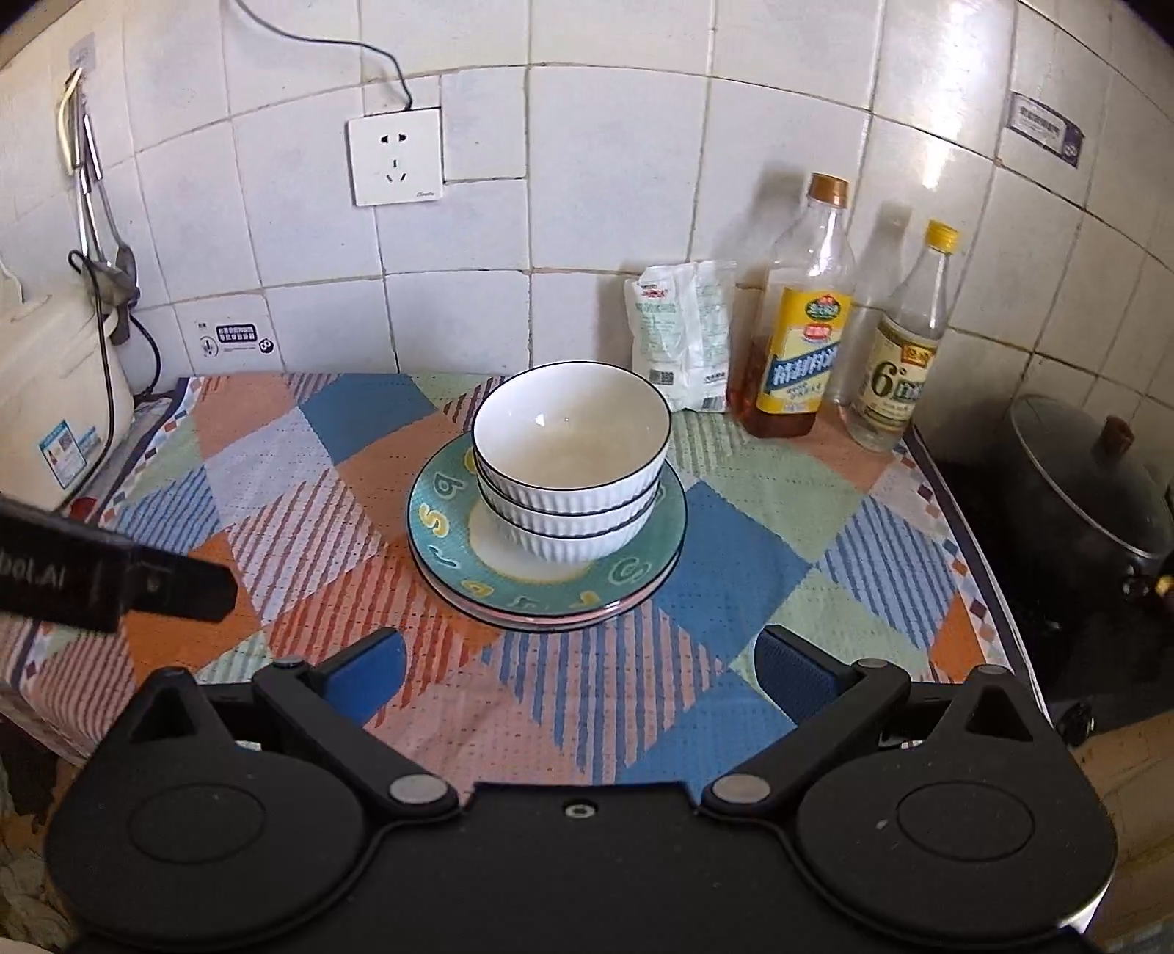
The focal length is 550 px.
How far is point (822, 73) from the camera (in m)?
0.326
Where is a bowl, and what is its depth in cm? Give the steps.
Location: (572, 435)
Edges: (472, 438), (668, 438)
Apparent size = 668 - 472 = 196 px
Actual size ≈ 11.9 cm
Distance = focal length × actual size / apparent size = 550 × 11.9 / 196 = 33.4 cm
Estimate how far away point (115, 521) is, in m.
0.424
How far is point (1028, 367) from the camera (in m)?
0.501
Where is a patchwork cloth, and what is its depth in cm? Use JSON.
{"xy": [283, 478], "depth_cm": 47.3}
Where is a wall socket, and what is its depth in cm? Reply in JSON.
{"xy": [393, 147], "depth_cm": 39.7}
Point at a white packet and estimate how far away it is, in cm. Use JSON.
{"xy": [679, 306], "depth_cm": 48.2}
